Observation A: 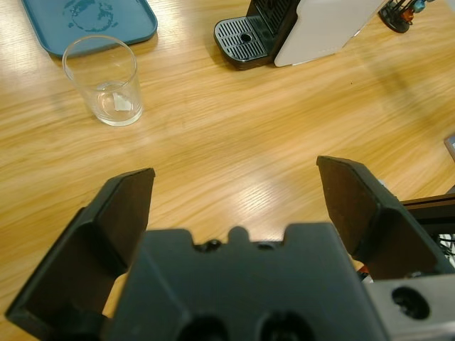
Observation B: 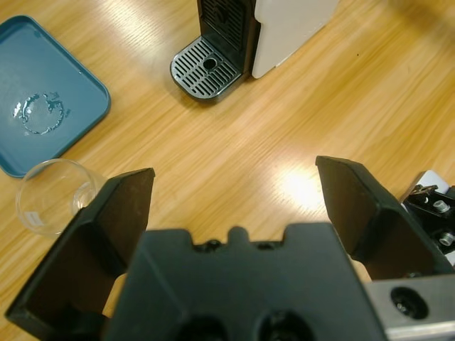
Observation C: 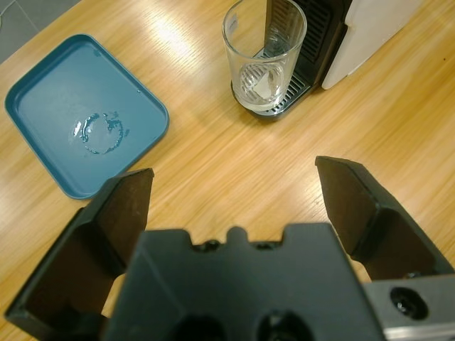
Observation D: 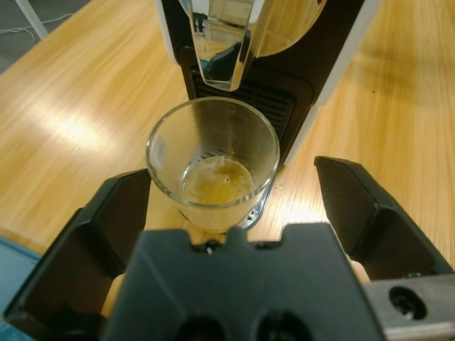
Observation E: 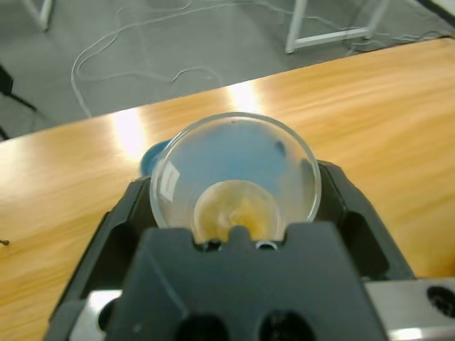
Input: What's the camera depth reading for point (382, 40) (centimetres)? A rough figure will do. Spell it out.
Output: one hundred fifty centimetres
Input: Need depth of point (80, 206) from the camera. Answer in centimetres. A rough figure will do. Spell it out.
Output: twenty-four centimetres
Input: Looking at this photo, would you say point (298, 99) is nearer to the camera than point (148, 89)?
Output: yes
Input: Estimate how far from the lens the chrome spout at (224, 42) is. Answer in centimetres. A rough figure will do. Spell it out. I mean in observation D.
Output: eight centimetres
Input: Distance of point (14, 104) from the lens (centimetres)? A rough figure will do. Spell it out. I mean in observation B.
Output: twenty-nine centimetres
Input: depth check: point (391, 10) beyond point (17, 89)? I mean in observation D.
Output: yes
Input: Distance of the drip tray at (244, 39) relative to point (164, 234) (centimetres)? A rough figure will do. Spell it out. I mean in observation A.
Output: forty centimetres
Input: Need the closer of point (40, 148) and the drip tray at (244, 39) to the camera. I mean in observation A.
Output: point (40, 148)
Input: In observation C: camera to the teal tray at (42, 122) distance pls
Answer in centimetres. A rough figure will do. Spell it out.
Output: thirty centimetres
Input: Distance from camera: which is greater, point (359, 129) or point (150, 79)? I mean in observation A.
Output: point (359, 129)
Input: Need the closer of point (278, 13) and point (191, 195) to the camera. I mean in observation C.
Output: point (278, 13)
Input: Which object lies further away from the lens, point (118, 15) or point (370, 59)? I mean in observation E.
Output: point (118, 15)
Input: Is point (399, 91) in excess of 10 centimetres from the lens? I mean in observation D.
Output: yes
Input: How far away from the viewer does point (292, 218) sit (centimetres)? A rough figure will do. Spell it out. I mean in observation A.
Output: thirty-four centimetres
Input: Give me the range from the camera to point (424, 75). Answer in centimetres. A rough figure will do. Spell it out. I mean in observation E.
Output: thirty-five centimetres
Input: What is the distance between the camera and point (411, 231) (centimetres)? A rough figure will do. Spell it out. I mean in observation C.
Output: seven centimetres
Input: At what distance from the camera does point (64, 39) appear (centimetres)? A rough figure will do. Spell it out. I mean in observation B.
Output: thirty-one centimetres
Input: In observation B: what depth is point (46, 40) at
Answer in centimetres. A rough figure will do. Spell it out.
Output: thirty-one centimetres
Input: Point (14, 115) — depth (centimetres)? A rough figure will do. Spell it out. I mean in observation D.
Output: twenty-six centimetres
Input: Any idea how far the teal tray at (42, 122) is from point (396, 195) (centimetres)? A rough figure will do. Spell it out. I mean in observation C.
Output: forty-eight centimetres
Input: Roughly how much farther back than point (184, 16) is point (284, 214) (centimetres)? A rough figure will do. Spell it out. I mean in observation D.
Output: ten centimetres
